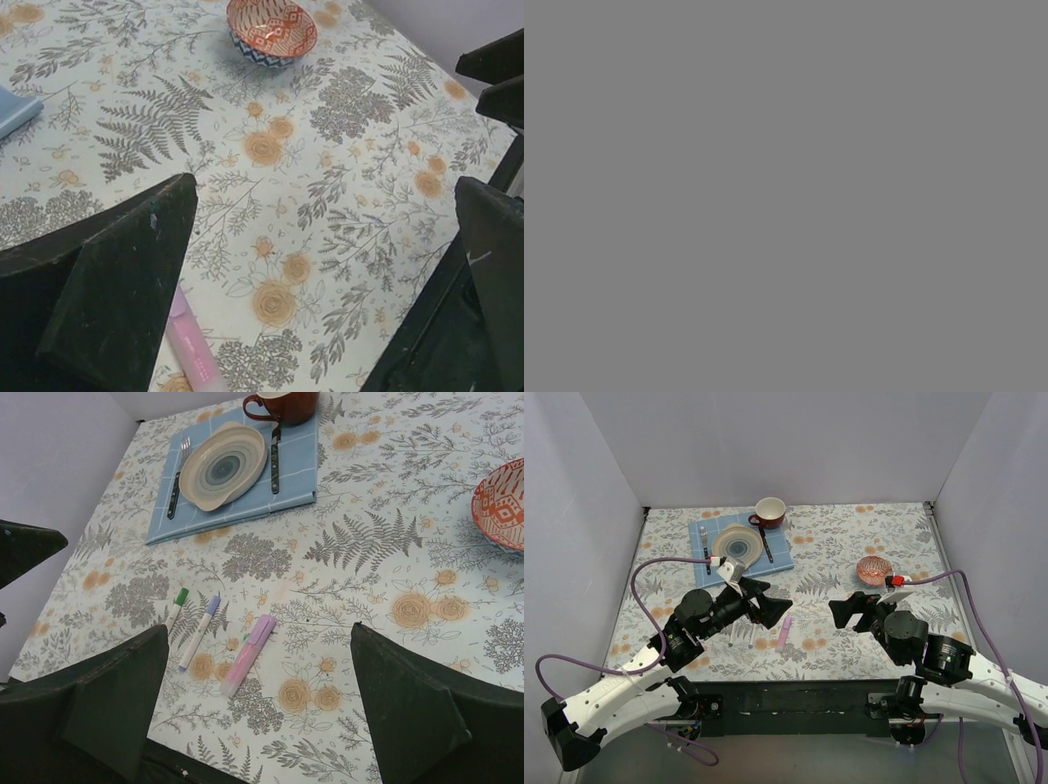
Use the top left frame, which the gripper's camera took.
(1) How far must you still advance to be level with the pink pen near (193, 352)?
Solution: 0.8 centimetres
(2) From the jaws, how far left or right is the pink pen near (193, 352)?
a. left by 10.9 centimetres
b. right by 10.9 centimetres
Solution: a
